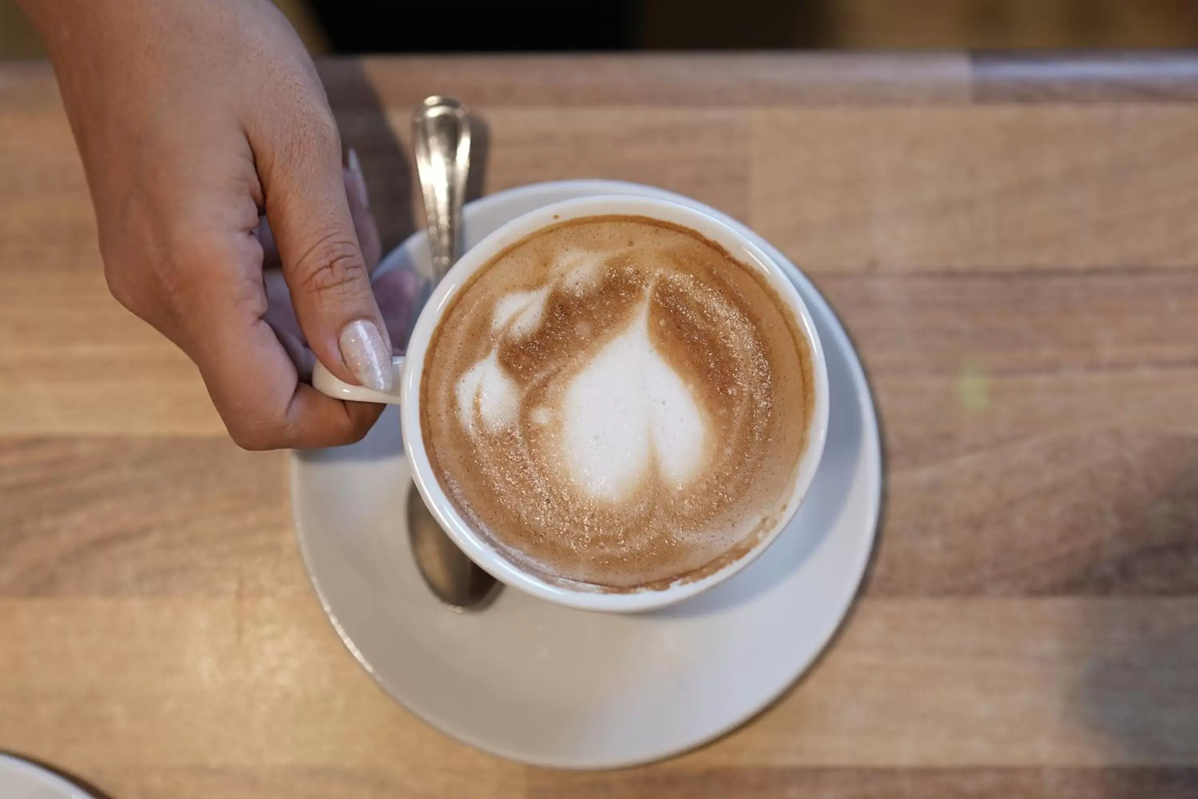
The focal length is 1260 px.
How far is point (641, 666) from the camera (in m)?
0.320
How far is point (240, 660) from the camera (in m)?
0.339
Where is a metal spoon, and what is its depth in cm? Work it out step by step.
Pixel: (447, 248)
Opposite edges: (440, 97), (447, 604)
Size in pixels = √((447 - 440)² + (604 - 97)²) = 507 px
True size ≈ 13.4 cm
Distance = focal length × true size / size in pixels = 1260 × 13.4 / 507 = 33.3 cm
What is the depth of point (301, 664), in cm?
33.8
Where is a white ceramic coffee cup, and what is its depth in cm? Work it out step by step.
Pixel: (413, 399)
Opposite edges: (406, 446), (816, 334)
Size in pixels = √((816 - 406)² + (446 - 334)²) = 425 px
True size ≈ 10.1 cm
Distance = focal length × true size / size in pixels = 1260 × 10.1 / 425 = 29.9 cm
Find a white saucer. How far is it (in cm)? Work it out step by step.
Pixel: (569, 650)
Opposite edges: (325, 603), (861, 569)
Size in pixels = √((861 - 325)² + (603 - 569)²) = 537 px
True size ≈ 13.6 cm
Distance = focal length × true size / size in pixels = 1260 × 13.6 / 537 = 31.9 cm
